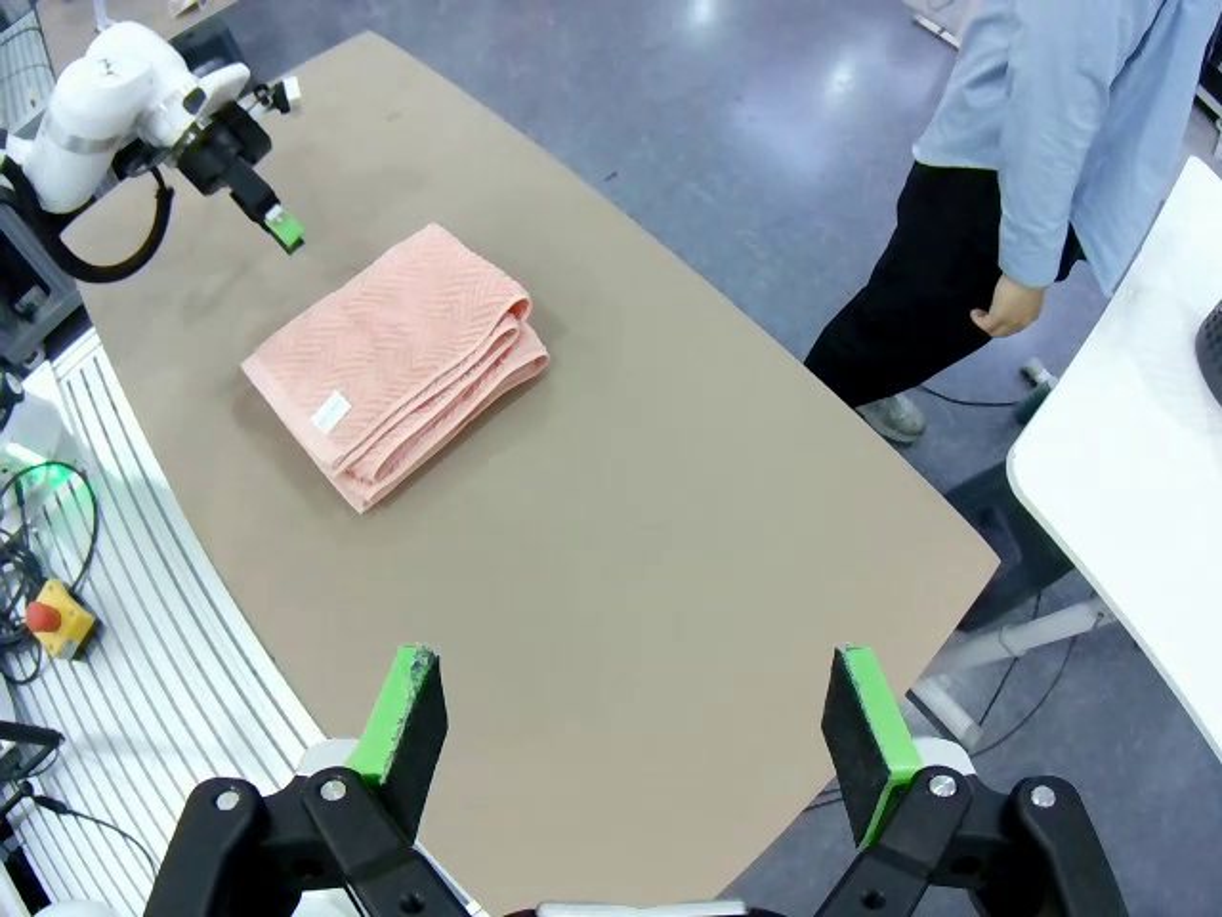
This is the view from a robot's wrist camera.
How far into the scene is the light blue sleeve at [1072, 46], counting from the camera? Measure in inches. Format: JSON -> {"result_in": 19.9}
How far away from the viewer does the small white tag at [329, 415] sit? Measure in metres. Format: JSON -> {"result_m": 0.613}
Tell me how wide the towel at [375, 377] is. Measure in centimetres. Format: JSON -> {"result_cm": 25.4}
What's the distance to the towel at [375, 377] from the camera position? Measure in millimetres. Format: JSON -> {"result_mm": 627}
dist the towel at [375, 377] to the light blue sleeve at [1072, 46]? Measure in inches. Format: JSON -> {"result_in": 31.3}
